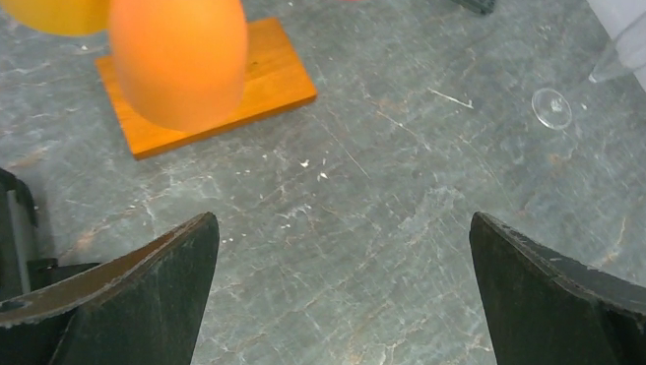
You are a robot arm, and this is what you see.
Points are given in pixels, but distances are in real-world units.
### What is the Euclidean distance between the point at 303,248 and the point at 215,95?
9.4 in

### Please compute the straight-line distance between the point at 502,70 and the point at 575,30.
7.7 in

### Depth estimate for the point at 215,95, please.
10.1 in

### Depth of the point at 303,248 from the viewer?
18.1 in

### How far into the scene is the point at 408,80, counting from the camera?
22.3 in

